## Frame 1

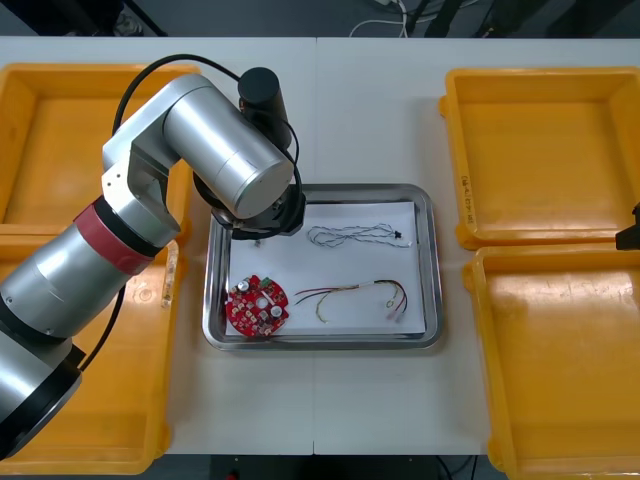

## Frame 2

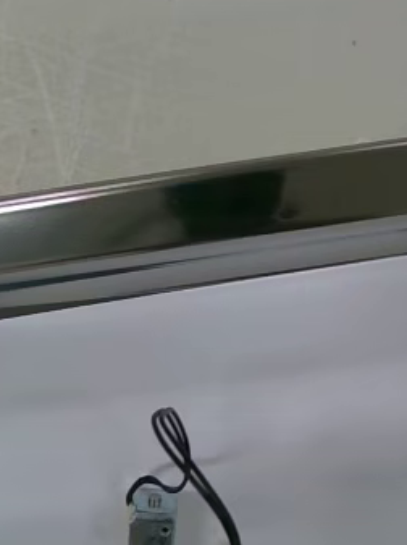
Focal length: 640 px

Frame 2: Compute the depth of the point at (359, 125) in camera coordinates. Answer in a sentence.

Measured from the camera, the point at (359, 125) is 13 cm away.

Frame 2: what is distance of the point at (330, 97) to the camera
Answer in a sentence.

The point at (330, 97) has a depth from the camera of 13 cm.

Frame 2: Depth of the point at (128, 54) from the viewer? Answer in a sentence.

The estimated depth of the point at (128, 54) from the camera is 13 cm.

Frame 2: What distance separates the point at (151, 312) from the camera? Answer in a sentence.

The distance between the lens and the point at (151, 312) is 14 cm.

